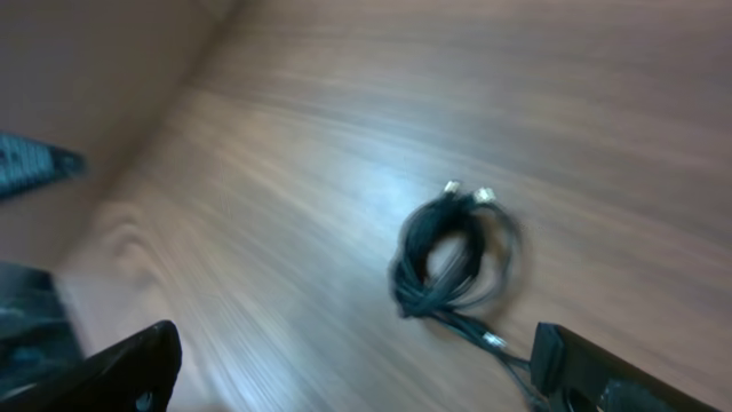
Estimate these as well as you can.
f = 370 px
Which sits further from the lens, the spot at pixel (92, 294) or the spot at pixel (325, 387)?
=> the spot at pixel (92, 294)
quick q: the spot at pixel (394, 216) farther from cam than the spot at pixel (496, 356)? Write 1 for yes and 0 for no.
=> 1
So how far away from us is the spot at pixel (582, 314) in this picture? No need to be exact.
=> 31cm
